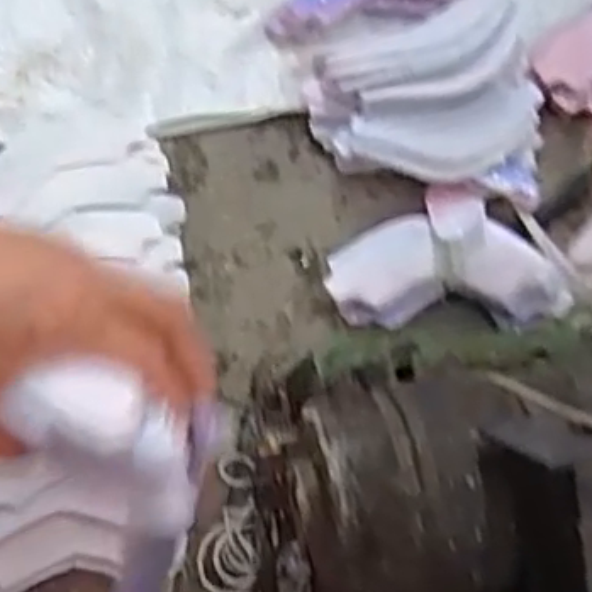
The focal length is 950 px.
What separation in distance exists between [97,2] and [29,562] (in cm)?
33.2

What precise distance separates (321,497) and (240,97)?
0.904 ft

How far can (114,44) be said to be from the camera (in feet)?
1.864

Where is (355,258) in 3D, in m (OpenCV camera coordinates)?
(0.033, -0.021, 0.558)

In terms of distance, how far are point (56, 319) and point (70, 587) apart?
0.265 m

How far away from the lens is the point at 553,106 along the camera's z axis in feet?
2.008

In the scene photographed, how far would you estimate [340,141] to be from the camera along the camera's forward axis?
0.556m

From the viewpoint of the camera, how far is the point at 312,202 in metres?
0.575

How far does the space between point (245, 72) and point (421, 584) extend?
0.326 m

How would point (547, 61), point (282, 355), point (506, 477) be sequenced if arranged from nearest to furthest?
point (506, 477), point (282, 355), point (547, 61)

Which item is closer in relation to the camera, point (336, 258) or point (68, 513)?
point (68, 513)

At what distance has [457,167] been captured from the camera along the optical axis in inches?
22.39

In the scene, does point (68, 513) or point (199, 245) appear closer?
point (68, 513)

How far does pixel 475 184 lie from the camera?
575mm

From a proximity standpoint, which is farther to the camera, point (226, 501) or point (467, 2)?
point (467, 2)

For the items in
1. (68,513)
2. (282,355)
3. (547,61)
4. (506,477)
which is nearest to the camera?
(506,477)

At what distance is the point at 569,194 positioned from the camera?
60.3 centimetres

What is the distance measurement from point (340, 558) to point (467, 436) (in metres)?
0.071

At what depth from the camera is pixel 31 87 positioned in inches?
21.80

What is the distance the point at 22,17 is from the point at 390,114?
0.743 ft

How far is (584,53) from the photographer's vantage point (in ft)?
2.020

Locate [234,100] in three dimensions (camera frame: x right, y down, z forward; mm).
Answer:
(-38, -117, 575)

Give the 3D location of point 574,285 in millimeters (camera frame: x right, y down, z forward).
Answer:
(156, -5, 572)
